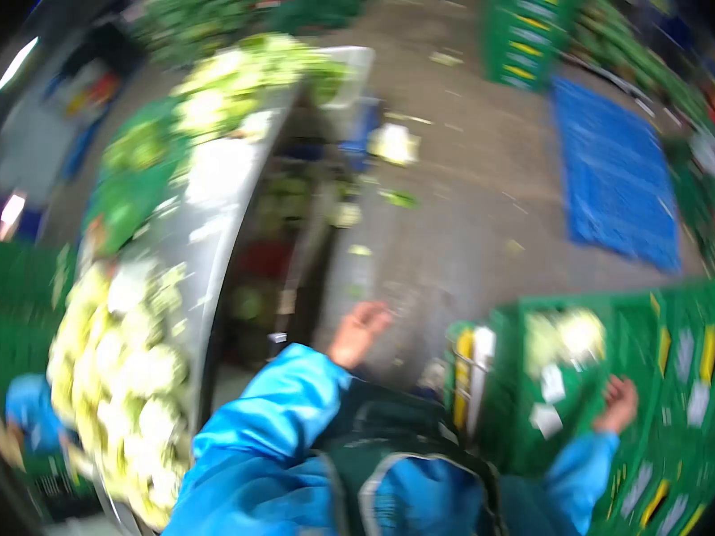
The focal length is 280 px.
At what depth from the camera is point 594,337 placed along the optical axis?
1.408 ft

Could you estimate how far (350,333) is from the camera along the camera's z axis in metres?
0.41

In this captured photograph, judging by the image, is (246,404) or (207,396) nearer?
(246,404)

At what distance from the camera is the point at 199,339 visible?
0.57m

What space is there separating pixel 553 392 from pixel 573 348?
0.14m

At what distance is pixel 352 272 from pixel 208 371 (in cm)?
89.6

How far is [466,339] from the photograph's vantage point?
25.16 inches

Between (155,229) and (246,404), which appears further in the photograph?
(155,229)

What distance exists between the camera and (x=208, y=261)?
61.2 cm

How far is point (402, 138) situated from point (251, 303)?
45.62 inches

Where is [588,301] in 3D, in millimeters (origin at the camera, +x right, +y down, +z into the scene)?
(1161, 172, 1012)

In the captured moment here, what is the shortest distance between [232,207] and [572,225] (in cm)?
140.2

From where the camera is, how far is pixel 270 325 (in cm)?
93.9

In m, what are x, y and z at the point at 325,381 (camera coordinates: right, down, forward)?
(-0.045, 0.157, 0.354)

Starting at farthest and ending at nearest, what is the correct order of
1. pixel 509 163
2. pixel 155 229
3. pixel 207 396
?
pixel 509 163 > pixel 155 229 > pixel 207 396

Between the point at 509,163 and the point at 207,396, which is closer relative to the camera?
the point at 207,396

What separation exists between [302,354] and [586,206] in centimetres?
142.0

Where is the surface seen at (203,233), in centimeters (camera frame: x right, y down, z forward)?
(-40.6, -8.8, 63.5)

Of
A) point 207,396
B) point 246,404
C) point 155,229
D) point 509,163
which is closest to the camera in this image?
point 246,404

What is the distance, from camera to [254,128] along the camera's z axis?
26.97 inches

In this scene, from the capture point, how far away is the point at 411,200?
4.405 feet

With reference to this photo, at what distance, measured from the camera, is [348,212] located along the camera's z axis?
1.38m

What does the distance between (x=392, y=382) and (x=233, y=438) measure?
988 mm
